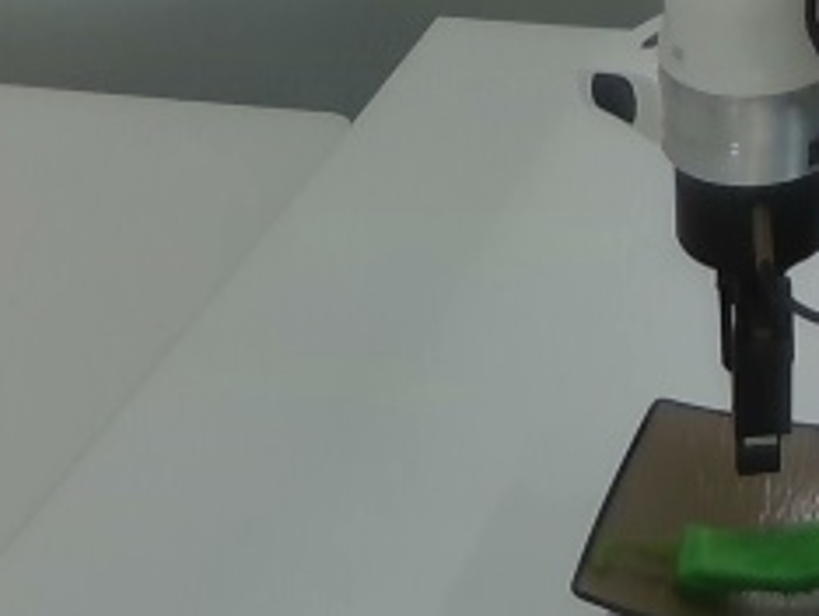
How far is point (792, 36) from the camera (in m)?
0.923
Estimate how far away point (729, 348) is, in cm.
104.9
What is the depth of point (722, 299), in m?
1.048
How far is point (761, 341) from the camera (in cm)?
100.5
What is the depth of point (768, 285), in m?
1.018
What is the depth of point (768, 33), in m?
0.920
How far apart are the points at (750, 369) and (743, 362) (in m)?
0.005
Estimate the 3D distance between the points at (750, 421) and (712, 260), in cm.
8.0
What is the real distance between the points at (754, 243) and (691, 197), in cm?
3.7
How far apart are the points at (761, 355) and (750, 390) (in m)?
0.020
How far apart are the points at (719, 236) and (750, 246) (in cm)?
1.6
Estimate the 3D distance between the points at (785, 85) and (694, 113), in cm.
4.3
